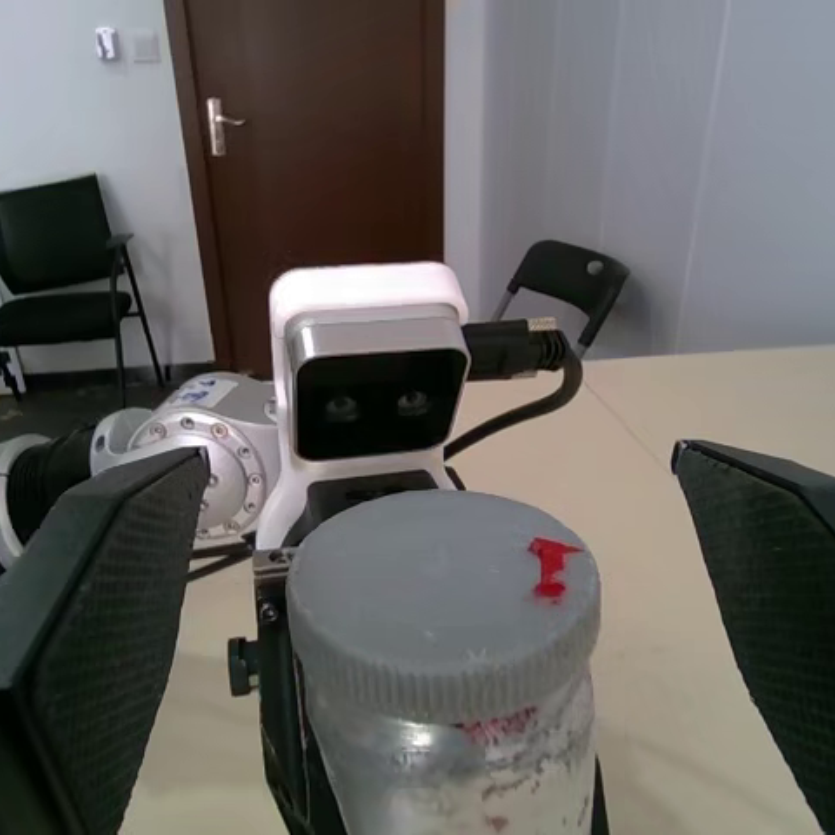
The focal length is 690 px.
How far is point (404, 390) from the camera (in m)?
0.164
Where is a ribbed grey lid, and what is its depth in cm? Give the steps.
Pixel: (420, 616)
Opposite edges: (289, 607), (599, 607)
Size in pixels = 599 - 289 = 310 px
Actual size: about 4.0 cm
Distance from the camera = focal length * actual size / size in pixels = 690 * 4.0 / 310 = 8.9 cm
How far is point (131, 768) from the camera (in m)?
0.075
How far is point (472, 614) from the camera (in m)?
0.084
